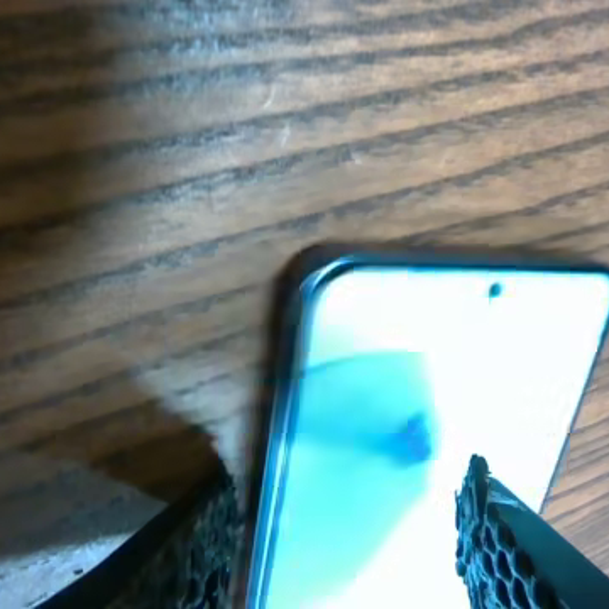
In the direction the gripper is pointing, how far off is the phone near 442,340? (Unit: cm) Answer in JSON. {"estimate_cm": 1.4}
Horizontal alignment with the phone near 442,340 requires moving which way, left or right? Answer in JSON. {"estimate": "right"}
